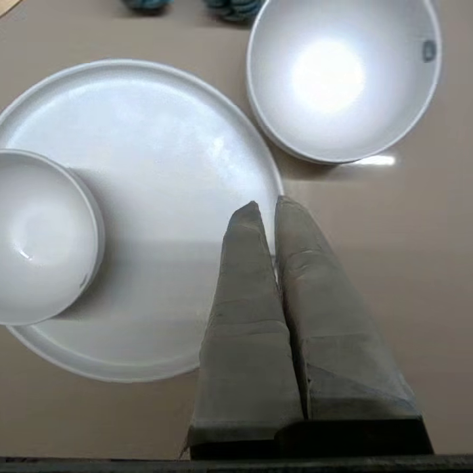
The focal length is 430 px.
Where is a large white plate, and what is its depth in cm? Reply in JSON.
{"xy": [165, 150], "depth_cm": 33.3}
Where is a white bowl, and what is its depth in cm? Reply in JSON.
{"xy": [343, 58], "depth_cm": 28.5}
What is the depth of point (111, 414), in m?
0.361
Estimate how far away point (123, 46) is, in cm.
33.0
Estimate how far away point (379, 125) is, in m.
0.282
